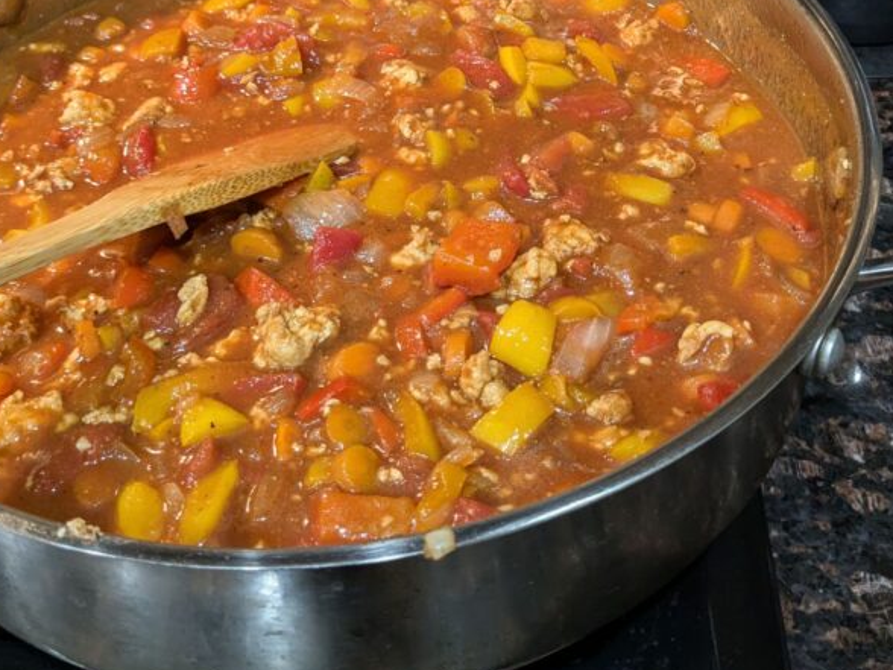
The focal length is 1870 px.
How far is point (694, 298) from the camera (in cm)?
60.4
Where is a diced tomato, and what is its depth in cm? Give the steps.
Pixel: (357, 517)
Edges: (312, 517), (412, 515)
Apparent span = sqrt((412 - 312)^2 + (517 - 515)^2) = 100 px
Physical span: about 2.9 cm
Depth = focal length * physical span / apparent span = 1870 * 2.9 / 100 = 54.2 cm
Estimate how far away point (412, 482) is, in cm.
54.7
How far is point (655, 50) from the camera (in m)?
0.715
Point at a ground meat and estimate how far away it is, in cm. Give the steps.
Pixel: (290, 333)
Edges: (254, 351), (337, 315)
Apparent span = sqrt((337 - 254)^2 + (351 - 315)^2) = 90 px
Physical span: about 2.9 cm
Depth = focal length * physical span / apparent span = 1870 * 2.9 / 90 = 60.3 cm
